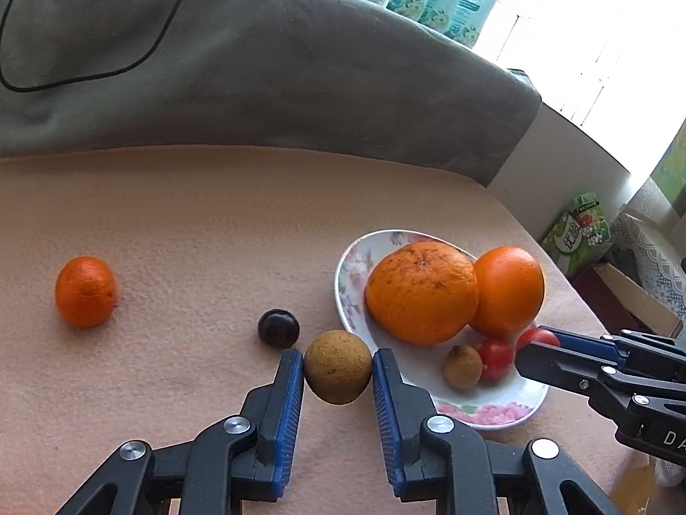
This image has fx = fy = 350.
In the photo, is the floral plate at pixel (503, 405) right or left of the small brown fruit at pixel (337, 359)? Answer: right
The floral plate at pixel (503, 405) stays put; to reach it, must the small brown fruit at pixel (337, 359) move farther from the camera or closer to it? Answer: farther
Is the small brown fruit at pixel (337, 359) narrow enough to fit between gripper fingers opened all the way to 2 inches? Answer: yes
